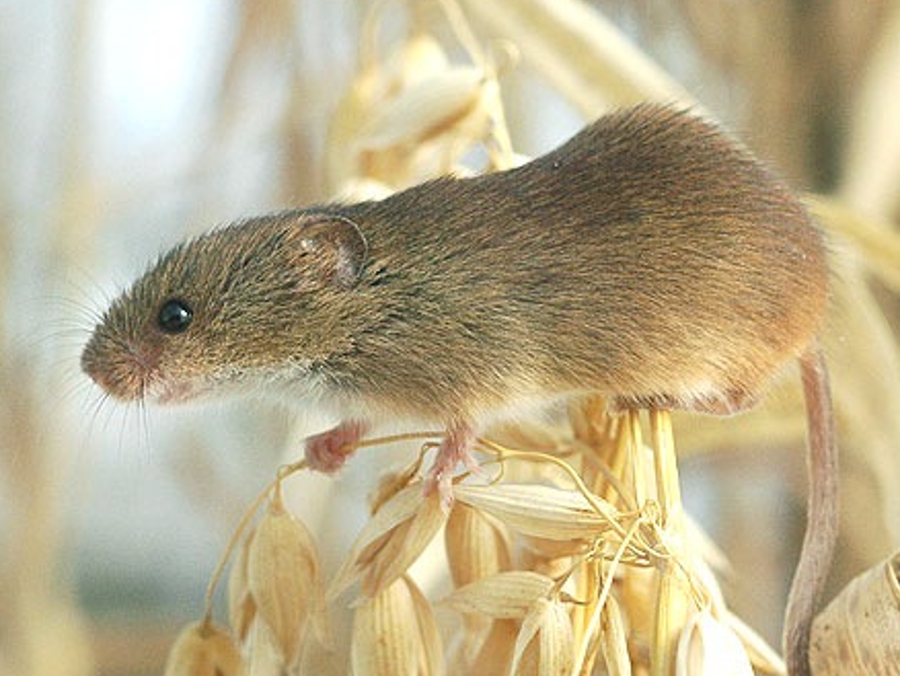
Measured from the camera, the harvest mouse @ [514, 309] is 16.3cm away.
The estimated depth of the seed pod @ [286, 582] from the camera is 15.3cm.
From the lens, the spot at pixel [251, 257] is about 17.6cm away.
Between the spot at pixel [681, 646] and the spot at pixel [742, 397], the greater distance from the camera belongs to the spot at pixel [742, 397].
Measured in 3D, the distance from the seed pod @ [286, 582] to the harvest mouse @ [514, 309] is 3.3cm.
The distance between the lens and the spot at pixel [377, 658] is 15.3cm.
